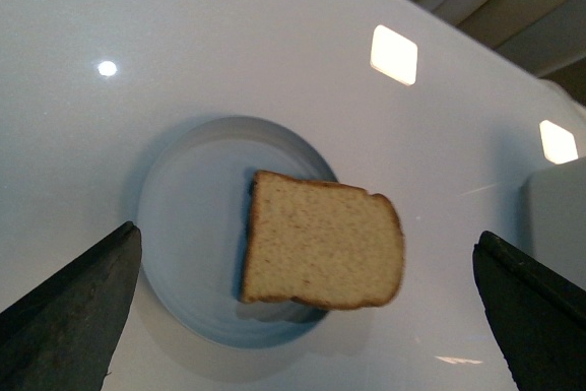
### State whether the bread appears left or right of the gripper.
right

### Quick one: in the hand's frame, is the bread up or down from the tool line, and how far? Answer in centimetres.
17.2 down

